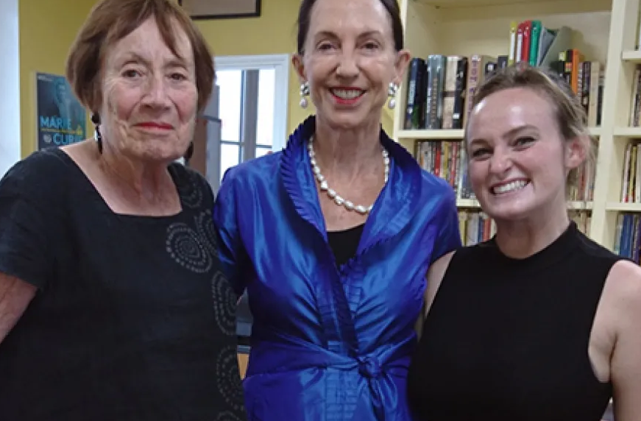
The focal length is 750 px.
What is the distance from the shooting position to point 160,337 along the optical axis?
1.12 m

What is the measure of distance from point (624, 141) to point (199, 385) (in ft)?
7.41

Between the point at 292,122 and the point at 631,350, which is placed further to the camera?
the point at 292,122

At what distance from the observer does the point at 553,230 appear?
129 centimetres

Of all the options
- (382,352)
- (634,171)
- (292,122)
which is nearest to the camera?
(382,352)

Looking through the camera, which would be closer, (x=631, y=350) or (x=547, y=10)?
(x=631, y=350)

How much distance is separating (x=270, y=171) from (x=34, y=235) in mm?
510

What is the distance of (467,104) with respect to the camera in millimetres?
3079

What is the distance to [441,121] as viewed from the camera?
3.21 meters

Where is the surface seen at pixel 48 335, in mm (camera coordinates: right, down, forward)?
(-386, 177, 1057)

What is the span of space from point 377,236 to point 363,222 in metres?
0.05

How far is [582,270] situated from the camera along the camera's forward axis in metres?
1.24

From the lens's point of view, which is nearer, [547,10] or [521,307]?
[521,307]

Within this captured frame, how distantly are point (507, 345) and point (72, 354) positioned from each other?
0.68m

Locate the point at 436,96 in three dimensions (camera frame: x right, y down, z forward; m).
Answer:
(0.50, -0.49, 3.21)

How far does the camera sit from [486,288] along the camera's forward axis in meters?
1.32

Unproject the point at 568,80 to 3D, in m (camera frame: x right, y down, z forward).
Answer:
(0.97, -0.51, 2.95)

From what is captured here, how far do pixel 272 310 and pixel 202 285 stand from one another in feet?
0.56

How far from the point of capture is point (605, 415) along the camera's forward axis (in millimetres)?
1878

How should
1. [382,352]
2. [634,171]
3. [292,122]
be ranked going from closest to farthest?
1. [382,352]
2. [634,171]
3. [292,122]

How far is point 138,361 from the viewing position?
3.61 ft

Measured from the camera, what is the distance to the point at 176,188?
1324 millimetres

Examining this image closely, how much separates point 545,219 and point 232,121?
130 inches
